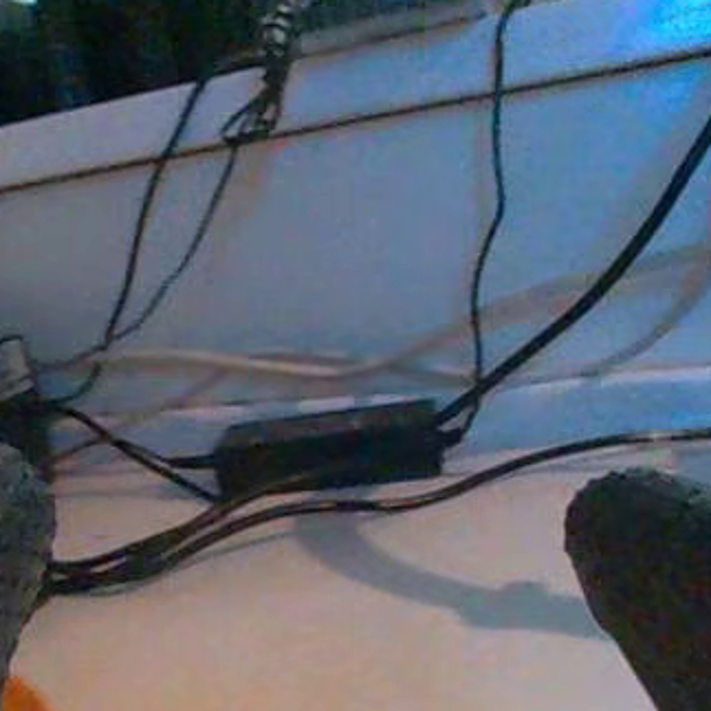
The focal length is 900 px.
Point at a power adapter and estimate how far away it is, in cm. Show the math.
Position in the image: (392, 441)
Opposite edges: (210, 464), (444, 436)
Span in pixels = sqrt((444 - 210)^2 + (464 - 436)^2) = 236 px
Physical span ≈ 13.2 cm
Depth = focal length * physical span / span in pixels = 900 * 13.2 / 236 = 50.3 cm
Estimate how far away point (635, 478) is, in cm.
9.4
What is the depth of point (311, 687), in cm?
31.8
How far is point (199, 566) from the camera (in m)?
0.43
